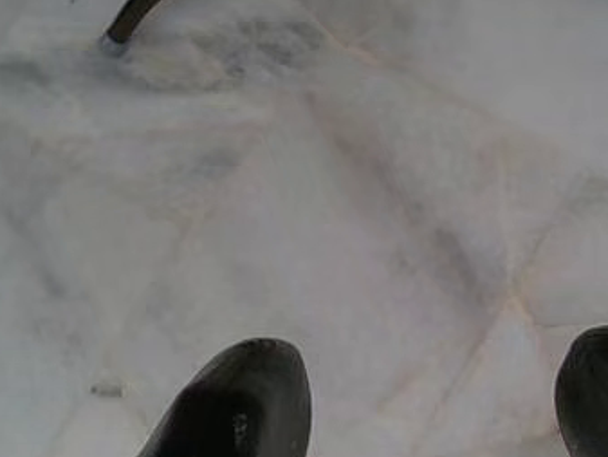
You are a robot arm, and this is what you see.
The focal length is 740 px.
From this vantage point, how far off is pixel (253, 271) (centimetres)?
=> The depth is 74.5 centimetres.
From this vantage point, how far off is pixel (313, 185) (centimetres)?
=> The depth is 76.0 centimetres.
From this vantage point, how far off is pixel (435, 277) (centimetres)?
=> The depth is 70.5 centimetres.
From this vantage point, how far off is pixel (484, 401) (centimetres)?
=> The depth is 65.9 centimetres.
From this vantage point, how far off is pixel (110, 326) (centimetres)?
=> The depth is 76.4 centimetres.
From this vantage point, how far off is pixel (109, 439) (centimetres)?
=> The depth is 72.8 centimetres.
